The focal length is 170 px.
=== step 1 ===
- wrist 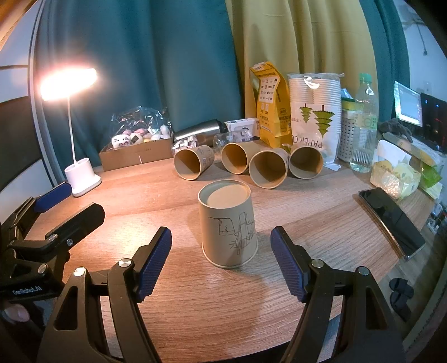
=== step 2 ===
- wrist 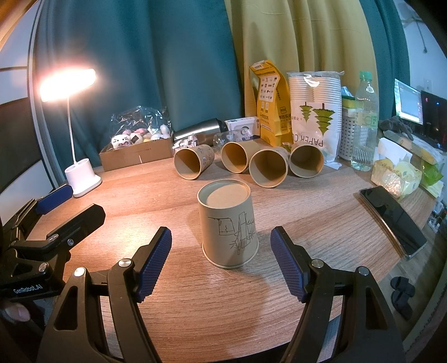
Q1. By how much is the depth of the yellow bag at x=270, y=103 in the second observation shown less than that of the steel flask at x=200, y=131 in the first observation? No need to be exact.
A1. 7 cm

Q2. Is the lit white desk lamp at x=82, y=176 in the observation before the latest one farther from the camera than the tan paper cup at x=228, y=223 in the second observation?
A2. yes

